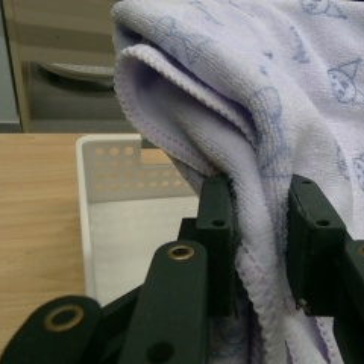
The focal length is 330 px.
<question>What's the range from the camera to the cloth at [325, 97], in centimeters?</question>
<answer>16.4 cm.</answer>
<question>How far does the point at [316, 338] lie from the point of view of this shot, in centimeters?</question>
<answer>9.6 cm.</answer>
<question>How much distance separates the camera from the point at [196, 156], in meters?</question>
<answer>0.109 m.</answer>
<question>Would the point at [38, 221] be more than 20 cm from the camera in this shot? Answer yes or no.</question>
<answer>Yes.</answer>
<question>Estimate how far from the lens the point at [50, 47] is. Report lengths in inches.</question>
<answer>49.8 in.</answer>
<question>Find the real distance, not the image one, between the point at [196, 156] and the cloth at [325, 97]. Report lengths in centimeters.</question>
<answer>9.5 cm.</answer>
